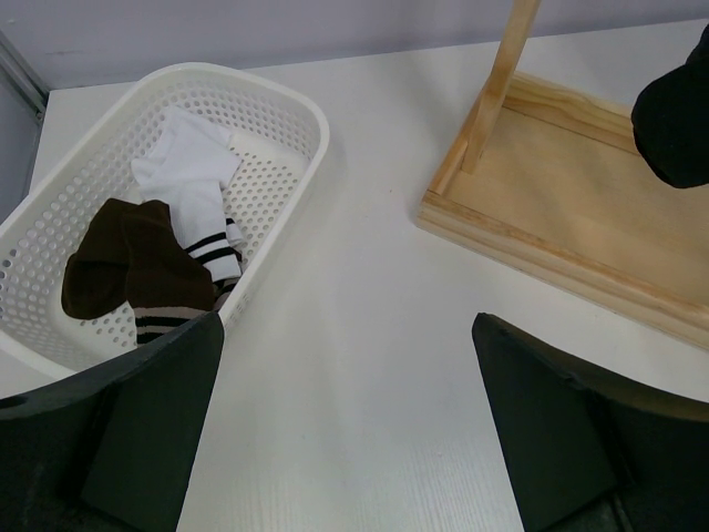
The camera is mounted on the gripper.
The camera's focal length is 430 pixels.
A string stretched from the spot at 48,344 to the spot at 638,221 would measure 0.630 metres.
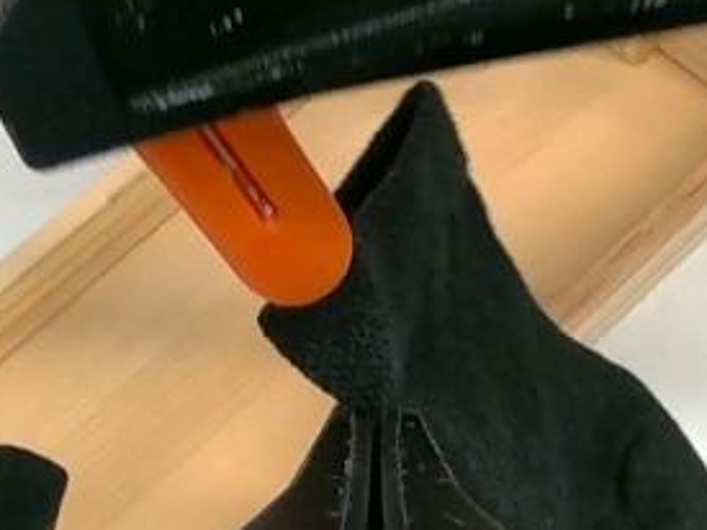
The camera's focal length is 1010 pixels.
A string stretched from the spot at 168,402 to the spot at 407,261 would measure 0.386 metres.
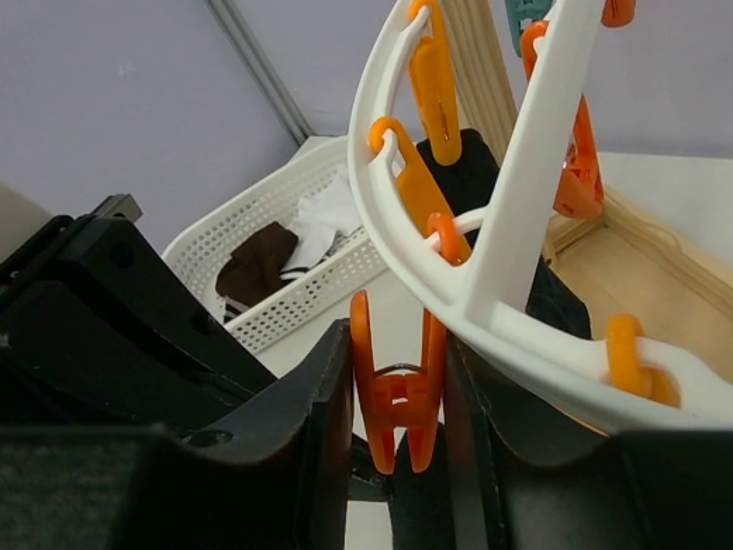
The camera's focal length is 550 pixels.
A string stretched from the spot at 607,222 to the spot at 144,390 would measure 0.569 metres.
